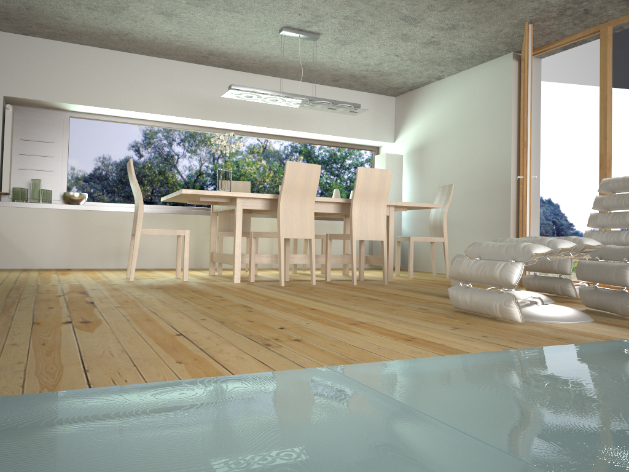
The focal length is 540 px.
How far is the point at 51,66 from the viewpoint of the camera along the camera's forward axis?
230 inches

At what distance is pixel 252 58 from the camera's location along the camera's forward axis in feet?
20.6

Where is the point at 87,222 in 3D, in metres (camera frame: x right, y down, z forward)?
(-2.49, 0.03, 5.96)

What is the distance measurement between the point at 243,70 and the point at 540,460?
6326 mm

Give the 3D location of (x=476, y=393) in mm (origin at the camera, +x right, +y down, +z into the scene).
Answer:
(419, 449, 1405)

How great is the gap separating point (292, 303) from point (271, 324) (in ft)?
2.66

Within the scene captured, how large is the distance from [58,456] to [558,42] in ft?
19.1

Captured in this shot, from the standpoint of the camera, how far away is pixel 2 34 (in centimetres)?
564

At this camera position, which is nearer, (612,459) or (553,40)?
(612,459)

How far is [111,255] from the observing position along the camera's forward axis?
6.07m

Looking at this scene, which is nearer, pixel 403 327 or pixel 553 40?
pixel 403 327

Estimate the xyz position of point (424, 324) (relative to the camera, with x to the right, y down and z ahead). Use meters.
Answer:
(0.51, 0.49, 2.55)

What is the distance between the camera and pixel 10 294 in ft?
11.0

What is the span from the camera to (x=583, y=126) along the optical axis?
20.4 meters

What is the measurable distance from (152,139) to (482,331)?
5.32 metres

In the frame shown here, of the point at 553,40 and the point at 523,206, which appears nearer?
the point at 523,206

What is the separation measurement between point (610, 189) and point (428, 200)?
2.69 m

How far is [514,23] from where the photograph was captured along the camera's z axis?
510 centimetres

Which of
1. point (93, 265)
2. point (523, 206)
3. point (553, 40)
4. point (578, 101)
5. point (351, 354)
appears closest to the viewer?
point (351, 354)

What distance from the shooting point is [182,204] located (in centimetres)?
686

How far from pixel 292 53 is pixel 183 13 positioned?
1393mm

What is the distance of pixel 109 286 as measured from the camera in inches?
157

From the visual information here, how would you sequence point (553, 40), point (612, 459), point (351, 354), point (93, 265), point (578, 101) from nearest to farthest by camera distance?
point (612, 459) → point (351, 354) → point (553, 40) → point (93, 265) → point (578, 101)
